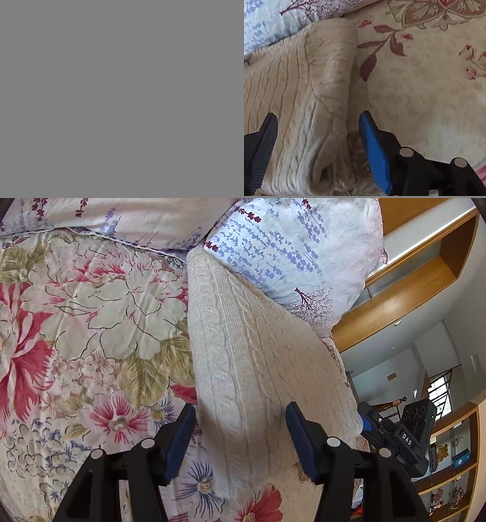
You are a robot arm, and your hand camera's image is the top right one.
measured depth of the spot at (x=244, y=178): 0.06m
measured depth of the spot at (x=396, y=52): 0.21m
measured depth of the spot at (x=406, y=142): 0.16m
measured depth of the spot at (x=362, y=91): 0.20m
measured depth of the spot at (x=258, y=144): 0.08m
